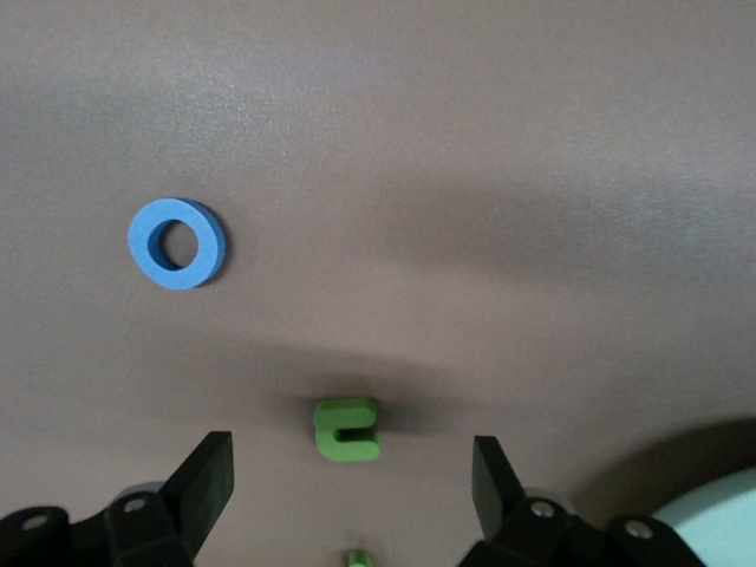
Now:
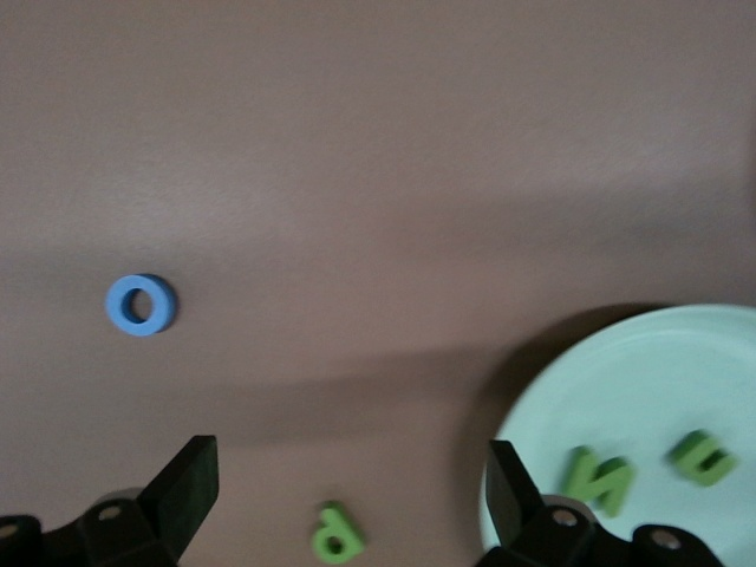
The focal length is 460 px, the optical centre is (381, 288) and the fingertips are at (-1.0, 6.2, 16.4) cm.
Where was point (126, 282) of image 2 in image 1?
[165, 208]
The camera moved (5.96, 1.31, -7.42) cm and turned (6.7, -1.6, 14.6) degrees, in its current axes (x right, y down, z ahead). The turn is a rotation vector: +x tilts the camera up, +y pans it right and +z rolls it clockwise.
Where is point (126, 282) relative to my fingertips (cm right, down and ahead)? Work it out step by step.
In image 1: (165, 208)
Lens distortion: small
With the camera's turn undone = (165, 208) rotated by (-6.7, 1.6, -14.6) degrees = (176, 317)
Disparity in x = 176 - 126 = 50 px
Pixels from centre = 176 - 381 = -205 px
Depth = (focal length * move right - pixels from centre * move ahead) / disparity = (460 * 5.96 - (-205) * (-7.42)) / 50 = (2741.6 - 1521.1) / 50 = 1220.5 / 50 = 24.4 cm
Right of the camera: about -13.7 cm
Down from the camera: about -0.3 cm
From the fingertips = (right, down, depth) - fingertips = (-13.7, -0.3, 24.4) - (-1.0, 6.2, 16.4) = (-12.7, -6.5, 8.0) cm
Between the fingers? no
